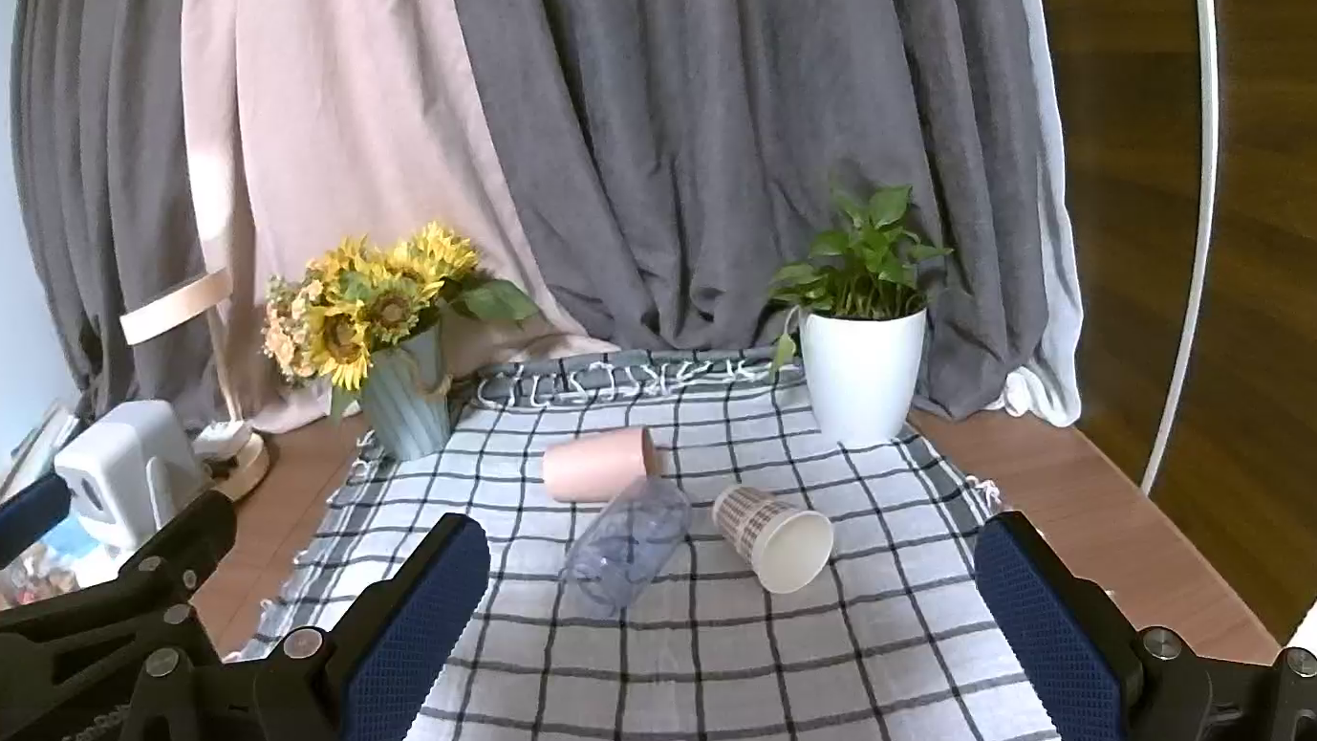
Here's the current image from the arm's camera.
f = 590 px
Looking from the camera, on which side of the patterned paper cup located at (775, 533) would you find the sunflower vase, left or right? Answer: left
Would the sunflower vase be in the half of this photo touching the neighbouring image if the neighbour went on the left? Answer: yes
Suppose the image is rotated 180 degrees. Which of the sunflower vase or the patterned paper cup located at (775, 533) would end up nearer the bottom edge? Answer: the sunflower vase
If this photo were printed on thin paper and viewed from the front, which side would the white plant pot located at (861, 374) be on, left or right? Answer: right
